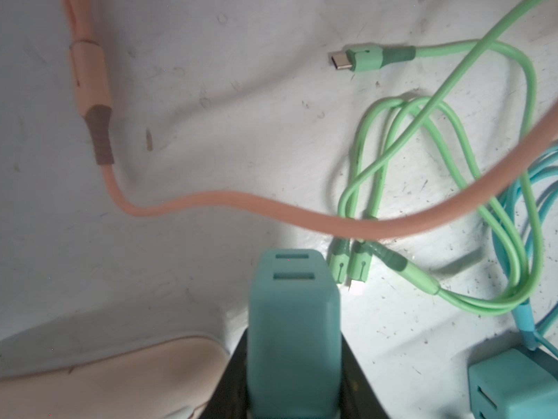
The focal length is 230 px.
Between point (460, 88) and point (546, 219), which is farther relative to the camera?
point (546, 219)

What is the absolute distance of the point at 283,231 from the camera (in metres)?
0.12

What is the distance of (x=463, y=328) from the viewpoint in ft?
0.45

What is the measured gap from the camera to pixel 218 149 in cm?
10.5

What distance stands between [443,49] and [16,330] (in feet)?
0.75

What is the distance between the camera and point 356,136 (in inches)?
4.34

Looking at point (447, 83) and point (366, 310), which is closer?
point (447, 83)

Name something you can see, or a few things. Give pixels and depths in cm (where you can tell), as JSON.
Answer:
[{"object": "teal charger block", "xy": [294, 318], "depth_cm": 6.2}, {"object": "pink cable", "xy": [249, 204]}, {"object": "free plug", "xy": [352, 58], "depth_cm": 10.1}]

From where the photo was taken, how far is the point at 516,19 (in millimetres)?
107

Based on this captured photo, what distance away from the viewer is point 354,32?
4.03 inches

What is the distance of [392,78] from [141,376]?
162mm

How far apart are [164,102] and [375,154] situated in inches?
3.82

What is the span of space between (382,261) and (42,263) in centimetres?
15.1

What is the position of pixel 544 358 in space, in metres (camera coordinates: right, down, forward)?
(0.156, 0.082, 0.131)

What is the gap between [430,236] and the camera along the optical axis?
0.406 feet

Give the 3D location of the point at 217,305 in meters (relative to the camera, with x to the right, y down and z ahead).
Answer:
(-0.030, 0.044, 0.118)

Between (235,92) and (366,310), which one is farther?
(366,310)

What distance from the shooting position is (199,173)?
0.348ft
